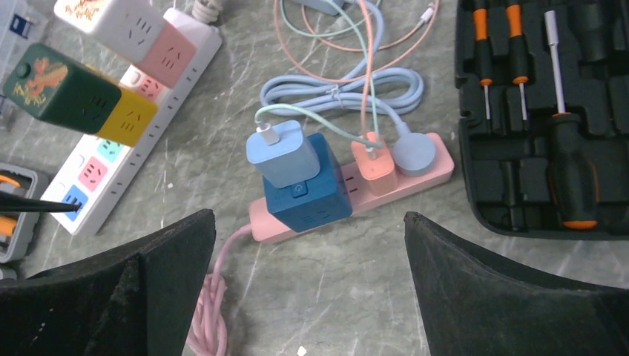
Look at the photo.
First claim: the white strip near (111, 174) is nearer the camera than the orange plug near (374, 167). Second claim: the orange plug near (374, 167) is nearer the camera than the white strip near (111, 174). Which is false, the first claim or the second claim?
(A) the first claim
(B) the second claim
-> A
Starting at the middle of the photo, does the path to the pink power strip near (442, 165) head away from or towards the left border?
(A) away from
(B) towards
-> A
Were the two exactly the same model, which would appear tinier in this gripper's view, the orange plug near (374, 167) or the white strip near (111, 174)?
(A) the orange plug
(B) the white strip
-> B
